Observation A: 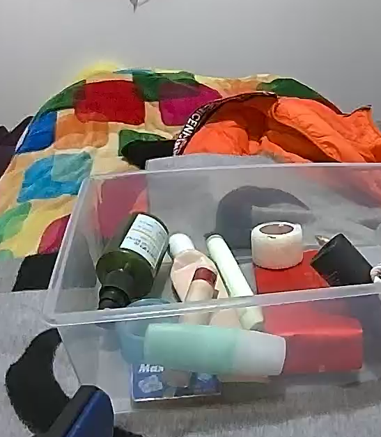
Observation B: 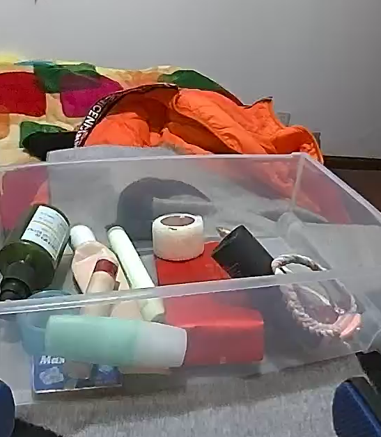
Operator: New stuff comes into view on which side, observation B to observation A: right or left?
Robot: left
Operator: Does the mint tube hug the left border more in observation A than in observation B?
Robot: no
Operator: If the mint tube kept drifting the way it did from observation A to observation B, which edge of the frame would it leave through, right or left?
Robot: left
